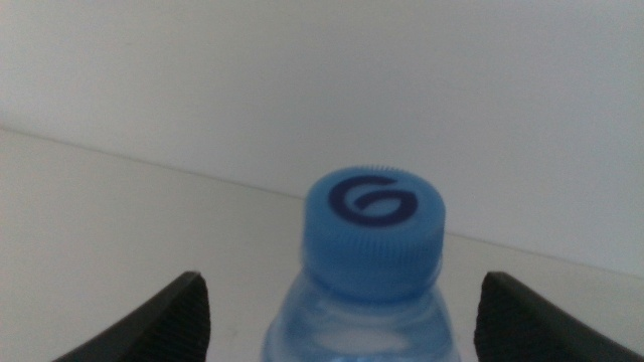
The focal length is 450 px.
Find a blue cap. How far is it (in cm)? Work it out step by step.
Pixel: (374, 214)
Edges: (304, 229), (442, 239)
Apparent size = √((442 - 304)² + (239 - 229)²) = 138 px
Actual size ≈ 9.9 cm
Depth = focal length × actual size / apparent size = 450 × 9.9 / 138 = 32.3 cm
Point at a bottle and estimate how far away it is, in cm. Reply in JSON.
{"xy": [363, 313], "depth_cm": 27.4}
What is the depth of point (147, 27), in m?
0.35
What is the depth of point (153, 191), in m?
0.38
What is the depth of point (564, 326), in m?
0.09
